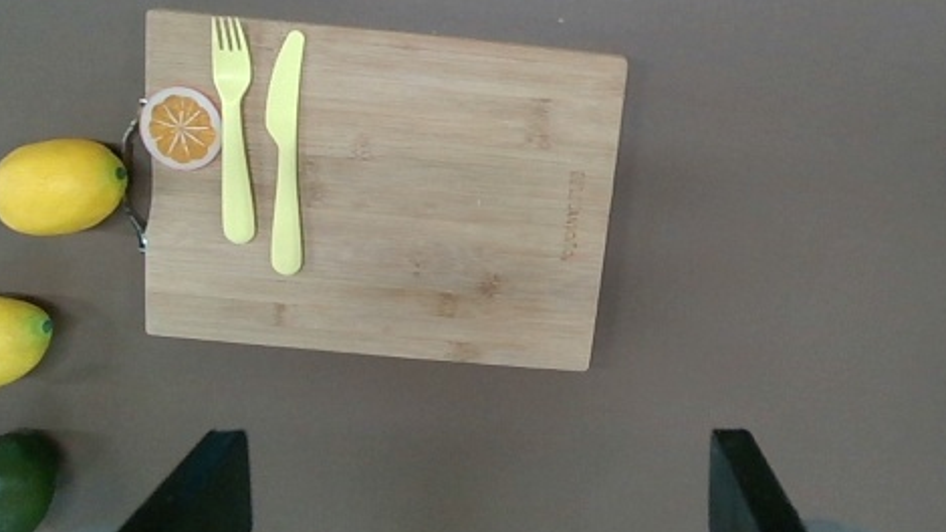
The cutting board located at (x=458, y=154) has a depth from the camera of 551 mm.
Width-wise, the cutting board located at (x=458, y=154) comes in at 323 mm.
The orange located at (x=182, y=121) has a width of 55 mm.
